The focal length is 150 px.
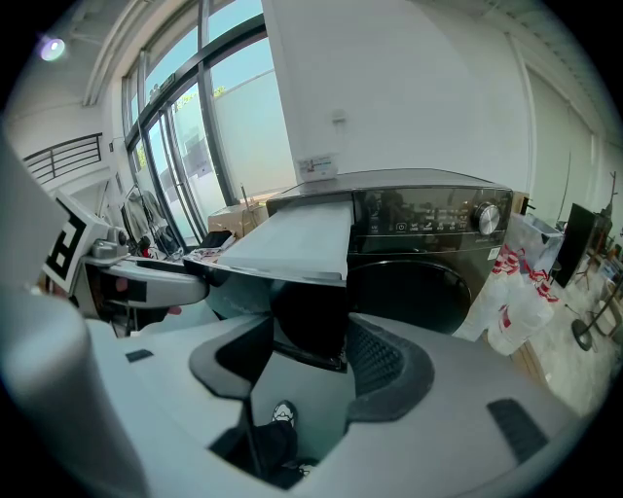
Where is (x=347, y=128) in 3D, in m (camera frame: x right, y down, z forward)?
(0.243, -0.749, 0.795)

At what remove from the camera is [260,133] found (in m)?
1.139

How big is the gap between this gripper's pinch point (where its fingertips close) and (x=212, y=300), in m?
0.092

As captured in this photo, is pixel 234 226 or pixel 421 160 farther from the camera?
pixel 234 226

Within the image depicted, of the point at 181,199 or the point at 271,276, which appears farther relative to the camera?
the point at 181,199

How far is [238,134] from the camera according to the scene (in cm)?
117.8

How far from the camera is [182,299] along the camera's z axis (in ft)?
0.339

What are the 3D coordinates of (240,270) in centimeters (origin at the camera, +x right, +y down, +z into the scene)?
(-5.2, 2.0, 10.3)

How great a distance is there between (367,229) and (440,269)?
16.9cm

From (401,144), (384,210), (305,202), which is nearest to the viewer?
(384,210)

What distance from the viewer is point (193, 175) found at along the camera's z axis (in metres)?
1.499

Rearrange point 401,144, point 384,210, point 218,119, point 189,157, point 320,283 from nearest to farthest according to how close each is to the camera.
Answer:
1. point 320,283
2. point 384,210
3. point 401,144
4. point 218,119
5. point 189,157

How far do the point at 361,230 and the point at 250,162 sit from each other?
57.89 inches

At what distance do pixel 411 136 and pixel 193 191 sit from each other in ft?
7.939

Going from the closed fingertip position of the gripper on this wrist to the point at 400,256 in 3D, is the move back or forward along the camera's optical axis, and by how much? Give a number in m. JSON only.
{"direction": "forward", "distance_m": 0.153}

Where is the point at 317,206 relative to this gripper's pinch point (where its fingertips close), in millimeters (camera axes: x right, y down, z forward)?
(23, -127, 181)

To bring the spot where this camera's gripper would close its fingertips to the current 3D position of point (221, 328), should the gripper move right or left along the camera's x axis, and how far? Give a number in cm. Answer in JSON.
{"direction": "left", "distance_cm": 3.6}

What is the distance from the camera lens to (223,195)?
1514 millimetres

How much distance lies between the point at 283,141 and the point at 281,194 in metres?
1.104

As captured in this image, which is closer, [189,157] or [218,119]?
[218,119]

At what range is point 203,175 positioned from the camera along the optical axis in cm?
147.0

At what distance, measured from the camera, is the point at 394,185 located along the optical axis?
0.223 m

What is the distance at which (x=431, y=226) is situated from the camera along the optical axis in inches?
8.86

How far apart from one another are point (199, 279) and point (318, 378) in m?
0.330

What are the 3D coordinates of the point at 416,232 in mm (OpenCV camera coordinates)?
(199, -20, 239)

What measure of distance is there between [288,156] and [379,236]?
4.091 feet

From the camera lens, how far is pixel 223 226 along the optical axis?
1183 mm
